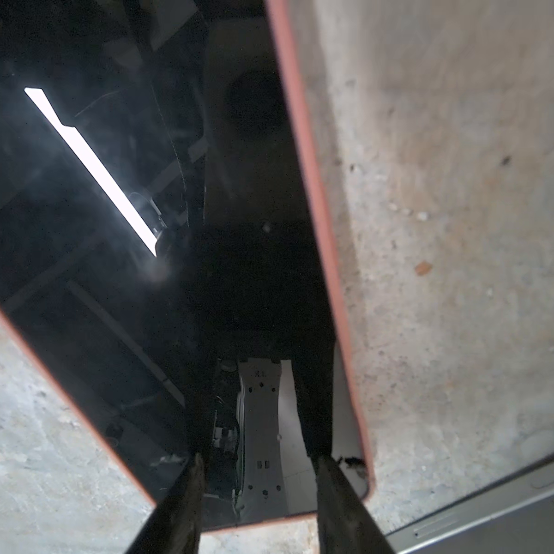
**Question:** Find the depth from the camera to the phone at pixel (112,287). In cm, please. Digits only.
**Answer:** 7.6

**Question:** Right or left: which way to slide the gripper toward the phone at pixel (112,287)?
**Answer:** left

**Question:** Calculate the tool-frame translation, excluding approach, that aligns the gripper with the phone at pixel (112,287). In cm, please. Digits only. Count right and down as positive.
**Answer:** [-3.3, -5.6]

